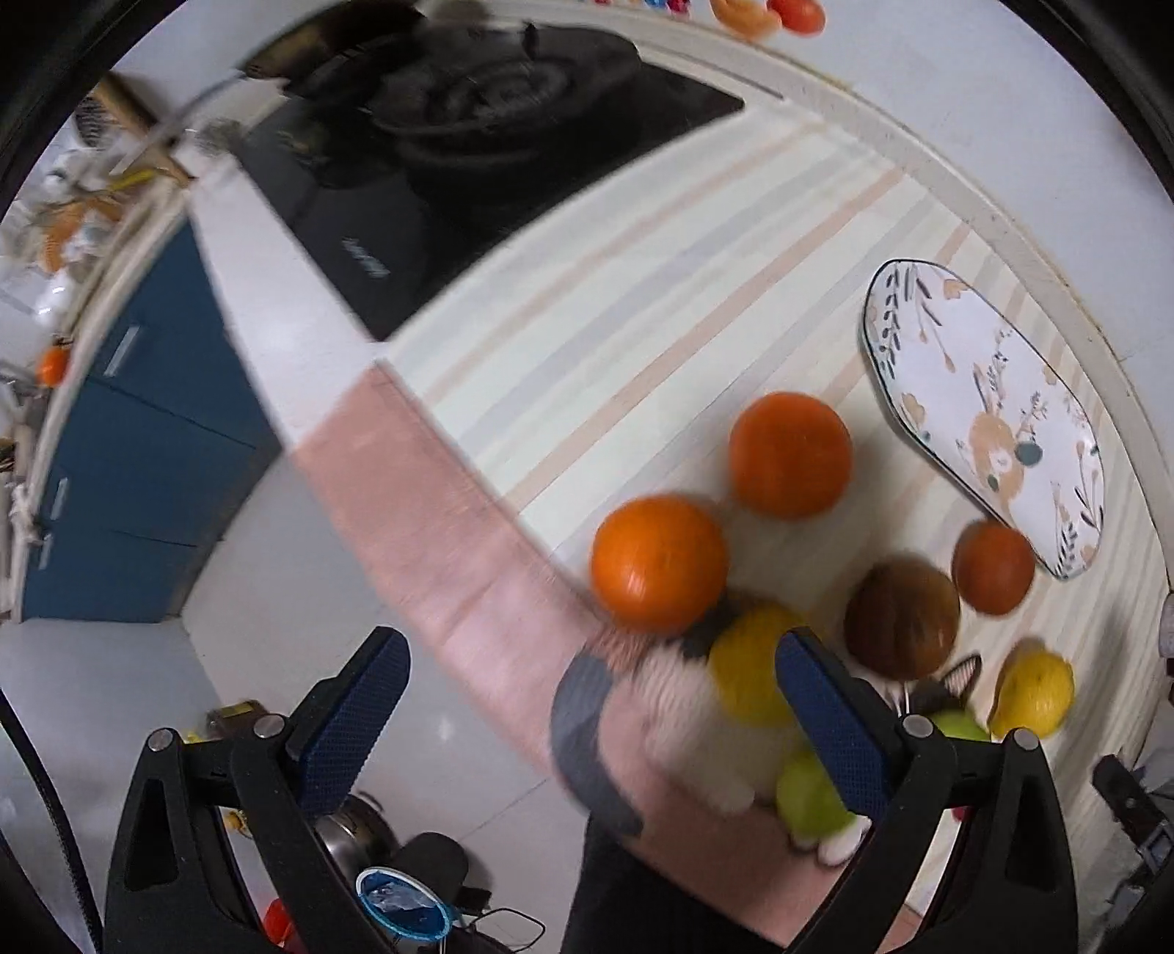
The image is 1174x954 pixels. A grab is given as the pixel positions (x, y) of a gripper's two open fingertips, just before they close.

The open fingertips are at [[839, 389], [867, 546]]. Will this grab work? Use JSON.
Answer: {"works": false, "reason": "slips"}

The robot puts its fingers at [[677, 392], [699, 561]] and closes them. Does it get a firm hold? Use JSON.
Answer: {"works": false, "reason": "misses"}

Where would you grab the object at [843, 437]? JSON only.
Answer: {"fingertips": [[732, 396], [831, 529]]}

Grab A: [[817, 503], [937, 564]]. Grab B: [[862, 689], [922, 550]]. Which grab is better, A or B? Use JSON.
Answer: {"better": "B", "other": "slips"}

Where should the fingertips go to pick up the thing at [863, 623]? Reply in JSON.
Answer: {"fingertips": [[880, 699], [905, 542]]}

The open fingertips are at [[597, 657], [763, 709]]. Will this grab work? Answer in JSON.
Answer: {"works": false, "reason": "misses"}

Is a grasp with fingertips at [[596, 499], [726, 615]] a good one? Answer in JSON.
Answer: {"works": true}

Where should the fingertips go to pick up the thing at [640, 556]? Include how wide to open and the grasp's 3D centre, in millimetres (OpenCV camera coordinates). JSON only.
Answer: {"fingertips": [[617, 487], [698, 641]], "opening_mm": 81, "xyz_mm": [31, 30, 203]}

